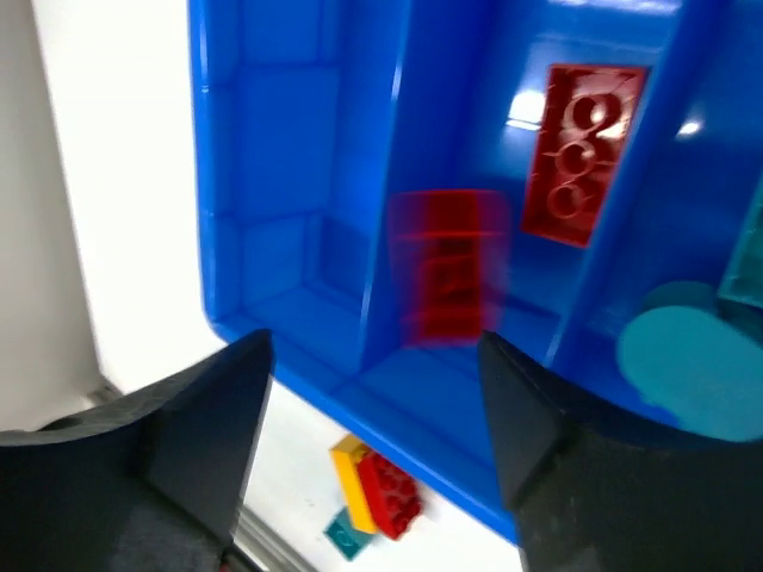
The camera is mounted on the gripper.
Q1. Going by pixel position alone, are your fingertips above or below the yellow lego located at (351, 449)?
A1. above

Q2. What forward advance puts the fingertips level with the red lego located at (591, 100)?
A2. 8.0 cm

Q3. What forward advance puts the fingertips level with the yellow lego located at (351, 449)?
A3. 3.3 cm

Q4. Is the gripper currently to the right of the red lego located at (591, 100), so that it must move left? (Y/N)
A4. N

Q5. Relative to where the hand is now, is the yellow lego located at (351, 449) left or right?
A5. left

